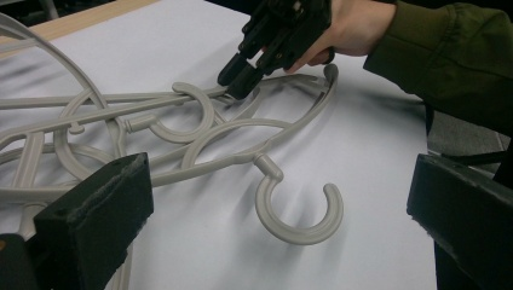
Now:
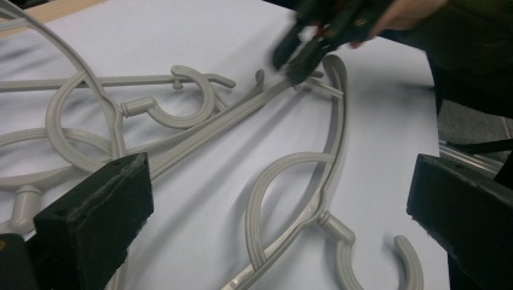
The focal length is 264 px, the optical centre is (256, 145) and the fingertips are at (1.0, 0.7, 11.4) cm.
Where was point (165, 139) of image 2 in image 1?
[166, 154]
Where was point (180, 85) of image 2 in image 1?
[181, 101]
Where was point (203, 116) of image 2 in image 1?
[203, 131]
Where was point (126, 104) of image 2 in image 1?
[129, 120]
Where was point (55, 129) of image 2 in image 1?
[61, 145]
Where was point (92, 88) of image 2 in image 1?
[97, 105]
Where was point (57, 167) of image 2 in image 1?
[63, 181]
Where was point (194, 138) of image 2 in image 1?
[194, 150]
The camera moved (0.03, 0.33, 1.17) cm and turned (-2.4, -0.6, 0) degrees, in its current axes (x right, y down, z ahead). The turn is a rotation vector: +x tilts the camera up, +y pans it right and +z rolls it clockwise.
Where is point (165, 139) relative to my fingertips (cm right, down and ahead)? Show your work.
In image 1: (166, 154)
Lens distortion: small
Without the rotation = (166, 154) rotated by (2.4, 0.6, 0) degrees = (169, 143)
Parallax in x = 169 - 165 = 4 px, too small to triangulate
Depth: about 23.4 cm
Right of the camera = (x - centre x) * depth / focal length = (165 - 256) * 23.4 / 264 = -8.1 cm
Down from the camera = (y - centre y) * depth / focal length = (139 - 145) * 23.4 / 264 = -0.5 cm
Offset = (right, down, depth) - fingertips = (-8.1, -0.5, 23.4) - (1.0, 0.7, 11.4) = (-9.1, -1.2, 12.0) cm
Would the fingertips close on that exact spot? no
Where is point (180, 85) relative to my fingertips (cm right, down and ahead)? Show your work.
In image 1: (181, 101)
Lens distortion: small
Without the rotation = (181, 101) rotated by (2.4, 0.6, 0) degrees = (183, 90)
Parallax in y = 90 - 85 = 5 px, too small to triangulate
Depth: about 28.0 cm
Right of the camera = (x - centre x) * depth / focal length = (180 - 256) * 28.0 / 264 = -8.1 cm
Down from the camera = (y - centre y) * depth / focal length = (85 - 145) * 28.0 / 264 = -6.4 cm
Offset = (right, down, depth) - fingertips = (-8.1, -6.4, 28.0) - (1.0, 0.7, 11.4) = (-9.1, -7.1, 16.6) cm
Would the fingertips close on that exact spot? no
